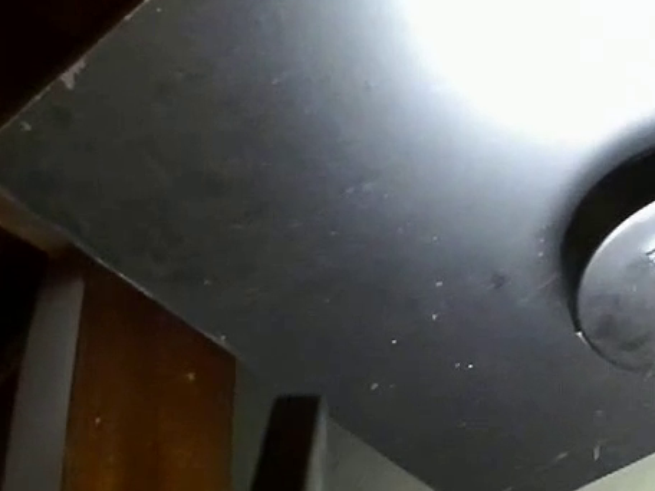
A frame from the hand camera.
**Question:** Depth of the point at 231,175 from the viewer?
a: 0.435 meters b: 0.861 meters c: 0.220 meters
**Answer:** a: 0.435 meters

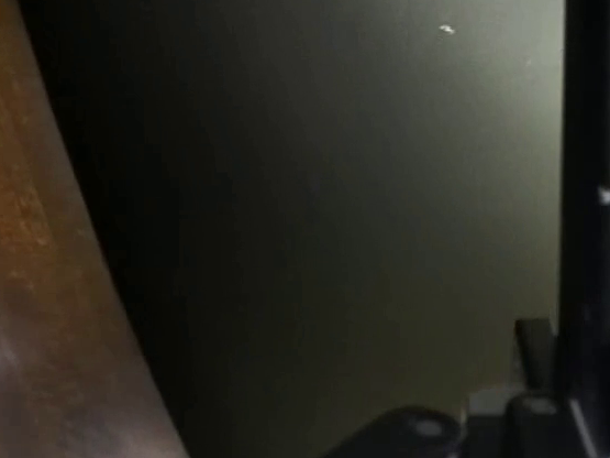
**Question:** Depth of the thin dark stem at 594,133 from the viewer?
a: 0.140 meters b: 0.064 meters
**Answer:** a: 0.140 meters

